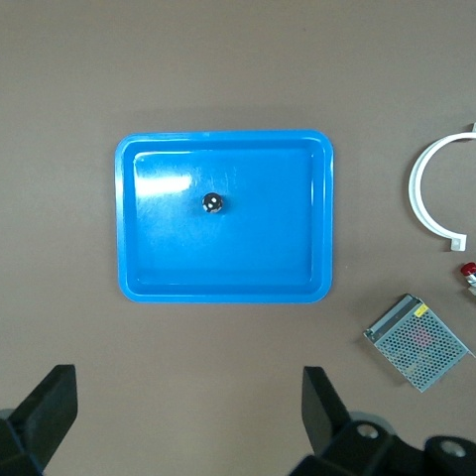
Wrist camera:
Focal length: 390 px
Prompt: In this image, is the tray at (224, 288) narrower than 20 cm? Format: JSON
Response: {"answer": false}

